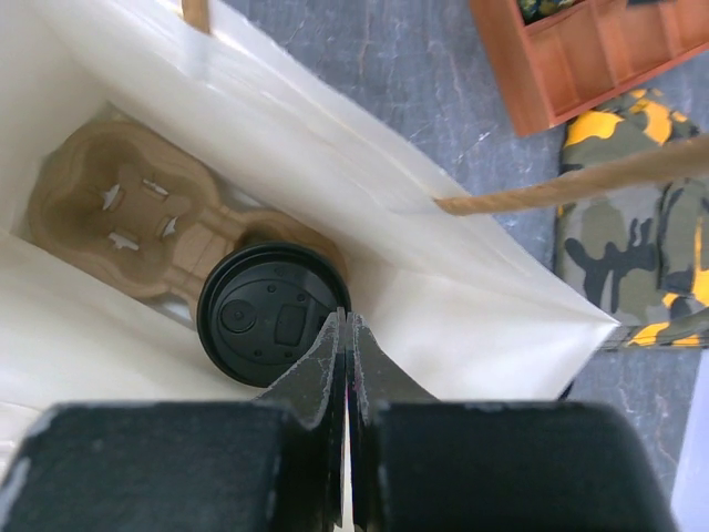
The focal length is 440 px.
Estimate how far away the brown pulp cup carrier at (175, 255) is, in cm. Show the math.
Physical size: about 8.8 cm
Edges: (152, 297), (215, 185)
Apparent size = sqrt((215 - 152)^2 + (297 - 185)^2) = 129 px
Depth = focal length * physical size / apparent size = 440 * 8.8 / 129 = 30.0 cm
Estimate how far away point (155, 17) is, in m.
0.105
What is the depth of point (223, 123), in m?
0.172
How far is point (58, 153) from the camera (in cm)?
26.8
